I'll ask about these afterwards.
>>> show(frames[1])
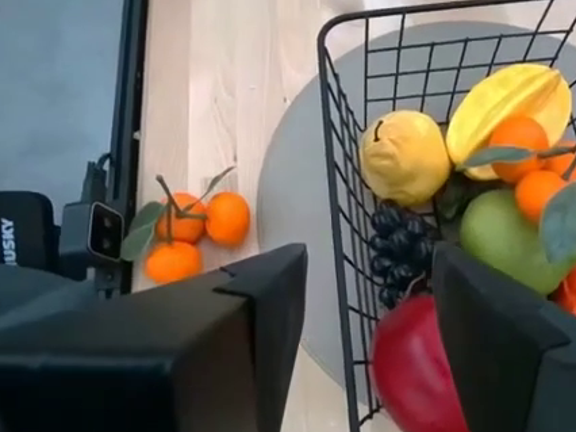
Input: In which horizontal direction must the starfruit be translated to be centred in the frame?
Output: left
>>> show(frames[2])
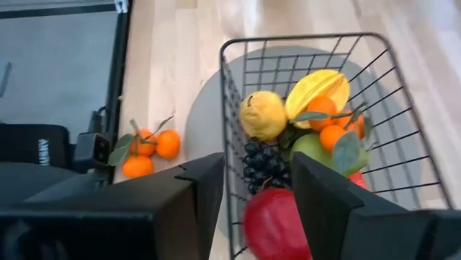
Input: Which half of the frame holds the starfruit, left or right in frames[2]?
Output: right
